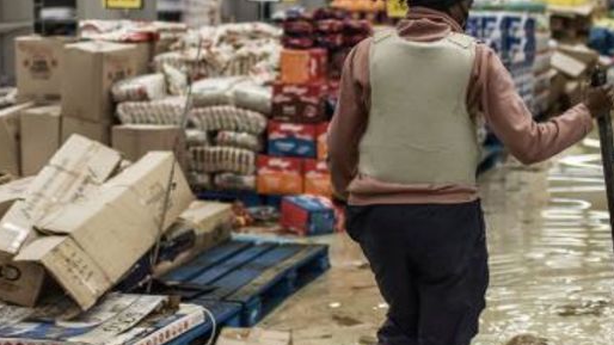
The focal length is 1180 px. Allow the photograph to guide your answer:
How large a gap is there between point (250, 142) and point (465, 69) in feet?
16.1

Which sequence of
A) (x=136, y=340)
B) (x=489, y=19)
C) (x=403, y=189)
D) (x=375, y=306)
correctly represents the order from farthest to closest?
(x=489, y=19), (x=375, y=306), (x=136, y=340), (x=403, y=189)

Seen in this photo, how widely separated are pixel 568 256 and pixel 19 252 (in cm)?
330

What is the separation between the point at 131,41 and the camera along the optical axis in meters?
8.58

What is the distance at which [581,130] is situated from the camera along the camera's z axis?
3188 millimetres

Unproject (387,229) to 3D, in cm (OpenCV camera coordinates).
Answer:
(22, 15, 315)

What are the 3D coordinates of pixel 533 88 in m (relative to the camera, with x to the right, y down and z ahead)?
(2.13, -0.78, 10.95)

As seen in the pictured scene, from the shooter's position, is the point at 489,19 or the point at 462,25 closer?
the point at 462,25

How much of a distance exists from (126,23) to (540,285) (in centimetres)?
555

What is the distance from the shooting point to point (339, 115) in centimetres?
332

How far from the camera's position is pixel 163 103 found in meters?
7.79

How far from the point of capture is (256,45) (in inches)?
355

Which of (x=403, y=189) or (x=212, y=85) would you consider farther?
(x=212, y=85)

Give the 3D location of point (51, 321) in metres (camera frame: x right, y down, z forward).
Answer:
(-0.96, 0.56, 4.53)

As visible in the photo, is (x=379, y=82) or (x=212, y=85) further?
(x=212, y=85)

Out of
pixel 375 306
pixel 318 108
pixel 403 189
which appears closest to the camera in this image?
pixel 403 189

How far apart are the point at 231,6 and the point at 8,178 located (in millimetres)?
12760

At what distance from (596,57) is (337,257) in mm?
7625

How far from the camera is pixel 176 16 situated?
17.0 metres

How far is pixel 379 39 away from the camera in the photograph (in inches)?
126

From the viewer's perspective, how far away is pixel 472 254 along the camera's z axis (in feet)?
10.4

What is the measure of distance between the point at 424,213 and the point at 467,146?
217mm

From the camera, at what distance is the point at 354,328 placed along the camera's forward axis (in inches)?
208
